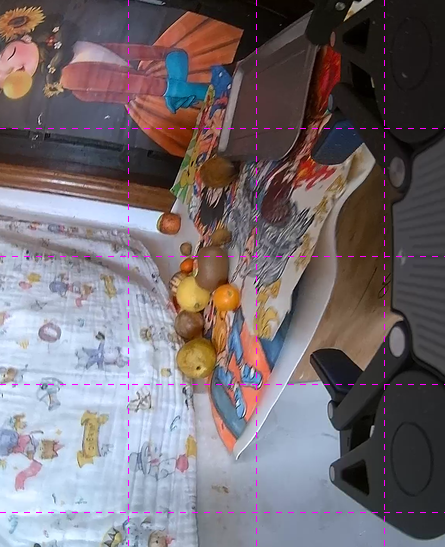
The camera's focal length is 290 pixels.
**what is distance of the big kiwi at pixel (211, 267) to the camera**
14.9 inches

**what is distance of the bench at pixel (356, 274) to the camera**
14.7 inches

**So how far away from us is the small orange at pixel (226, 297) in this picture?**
13.4 inches

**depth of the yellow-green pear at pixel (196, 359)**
14.4 inches

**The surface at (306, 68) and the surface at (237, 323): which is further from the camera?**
The surface at (237, 323)

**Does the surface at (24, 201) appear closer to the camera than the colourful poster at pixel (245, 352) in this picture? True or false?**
False

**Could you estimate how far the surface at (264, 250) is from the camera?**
11.7 inches

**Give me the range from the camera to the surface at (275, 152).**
11.3 inches

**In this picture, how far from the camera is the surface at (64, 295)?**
16.8 inches

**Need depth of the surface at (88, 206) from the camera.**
32.0 inches

